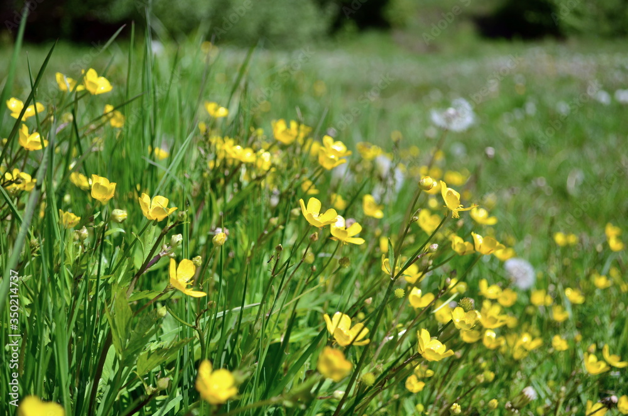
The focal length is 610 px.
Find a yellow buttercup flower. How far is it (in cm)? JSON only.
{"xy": [215, 384], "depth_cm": 33.4}
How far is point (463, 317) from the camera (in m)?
0.47
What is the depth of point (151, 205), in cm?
45.9
